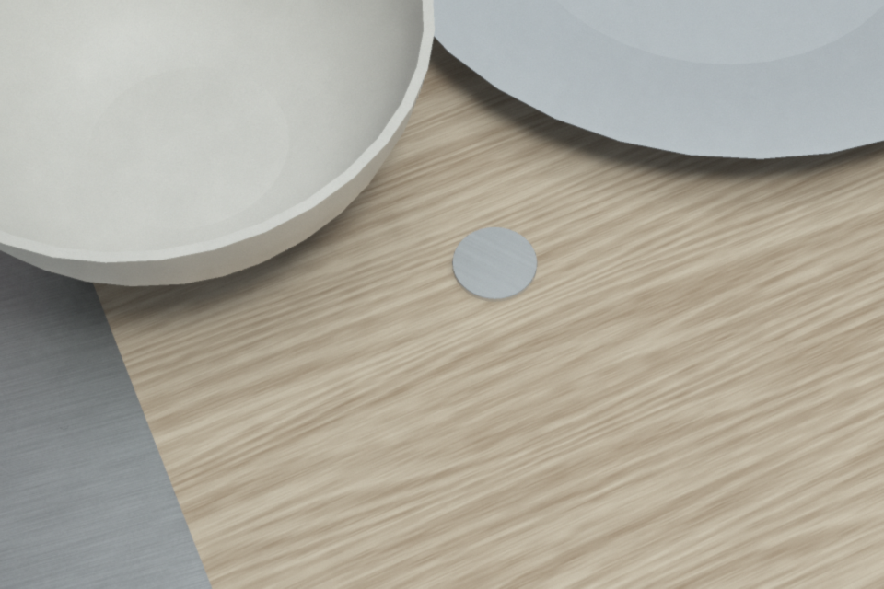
The distance from the camera to the coin seen at x=494, y=264 is 41.3 cm.
The distance of the coin seen at x=494, y=264 from the surface at x=535, y=80 is about 6.0 cm.
The z-distance from the camera to the surface at x=155, y=262 is 34.9 cm.
